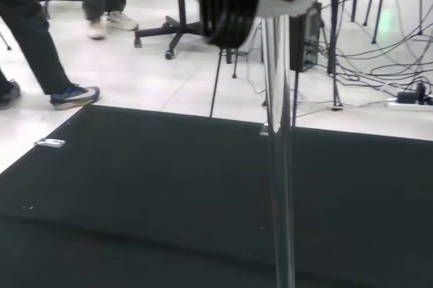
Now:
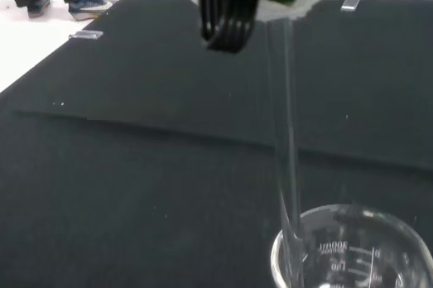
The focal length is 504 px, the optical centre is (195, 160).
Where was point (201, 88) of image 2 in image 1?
[149, 198]
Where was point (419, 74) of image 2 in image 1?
[315, 194]
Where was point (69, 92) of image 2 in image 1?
[37, 196]
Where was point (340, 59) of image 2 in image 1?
[258, 177]
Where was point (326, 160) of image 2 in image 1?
[245, 263]
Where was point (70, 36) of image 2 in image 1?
[35, 143]
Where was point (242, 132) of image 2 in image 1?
[182, 237]
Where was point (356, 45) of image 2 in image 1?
[270, 166]
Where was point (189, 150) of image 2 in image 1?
[139, 252]
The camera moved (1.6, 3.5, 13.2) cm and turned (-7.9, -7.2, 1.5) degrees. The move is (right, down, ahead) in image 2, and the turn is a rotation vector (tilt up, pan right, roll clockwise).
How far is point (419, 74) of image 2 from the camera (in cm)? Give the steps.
In image 1: (315, 194)
Lens distortion: small
With the camera's turn undone = (315, 194) rotated by (7.9, 7.2, -1.5) degrees = (385, 120)
Shift in y = 120 - 74 = 46 px
Pixels from centre = 120 - 160 = -40 px
Depth = (focal length × move down - pixels from centre × move ahead) / shift = (504 × 3.5 - (-40) × 13.2) / 46 = (1764 - (-528)) / 46 = 2292 / 46 = 49.8 cm
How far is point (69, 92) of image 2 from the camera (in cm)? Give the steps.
In image 1: (37, 196)
Lens distortion: small
With the camera's turn undone = (37, 196) rotated by (7.9, 7.2, -1.5) degrees = (104, 129)
Shift in y = 129 - 92 = 37 px
Pixels from centre = 129 - 160 = -31 px
Depth = (focal length × move down - pixels from centre × move ahead) / shift = (504 × 3.5 - (-31) × 13.2) / 37 = (1764 - (-409.2)) / 37 = 2173.2 / 37 = 58.7 cm
